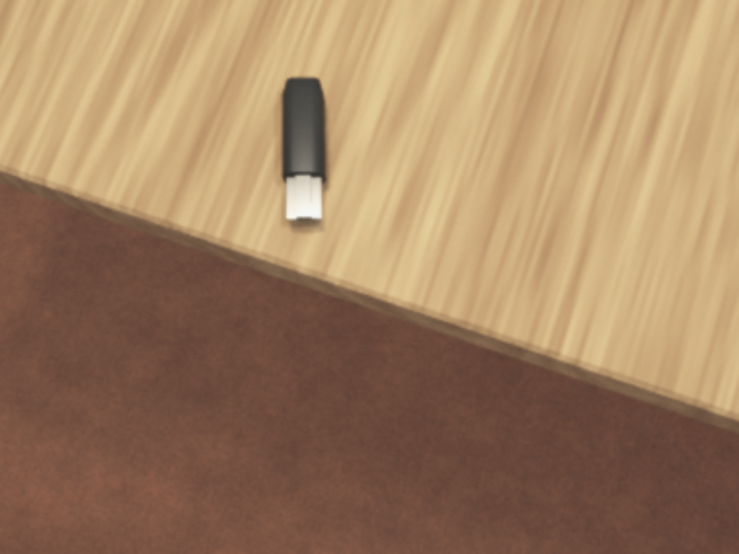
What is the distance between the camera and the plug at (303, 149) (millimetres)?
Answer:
293 mm or so.
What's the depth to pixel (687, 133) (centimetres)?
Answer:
Maybe 30.6 cm.
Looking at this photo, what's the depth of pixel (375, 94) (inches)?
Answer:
Roughly 12.3 in from the viewpoint.
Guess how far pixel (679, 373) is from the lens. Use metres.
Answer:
Somewhere near 0.288 m.
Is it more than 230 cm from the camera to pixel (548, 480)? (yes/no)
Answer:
no
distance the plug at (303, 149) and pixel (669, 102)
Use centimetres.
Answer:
Roughly 13.4 cm in a straight line.
